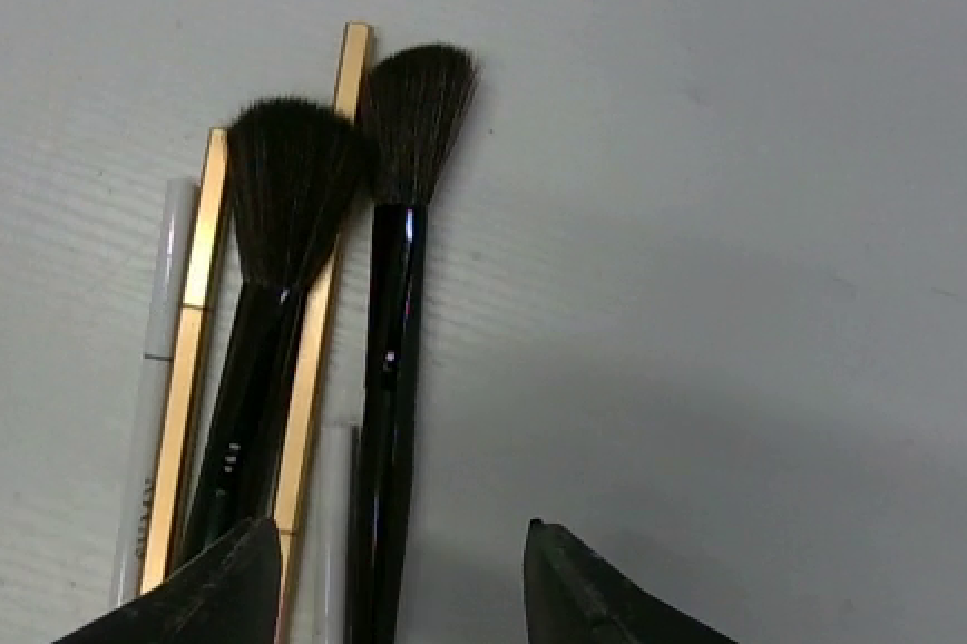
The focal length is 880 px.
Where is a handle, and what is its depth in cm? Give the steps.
Location: (397, 232)
Edge pixels: (354, 524), (407, 527)
Size in pixels = sqrt((407 - 354)**2 + (527 - 524)**2) = 53 px
Actual size ~ 1.2 cm
Depth = focal length * actual size / size in pixels = 880 * 1.2 / 53 = 19.9 cm
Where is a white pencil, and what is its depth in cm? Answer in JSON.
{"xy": [170, 275], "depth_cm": 19.7}
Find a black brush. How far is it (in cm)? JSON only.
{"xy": [417, 92], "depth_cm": 18.0}
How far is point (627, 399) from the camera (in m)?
0.19
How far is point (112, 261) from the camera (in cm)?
19.9
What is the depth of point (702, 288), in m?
0.19
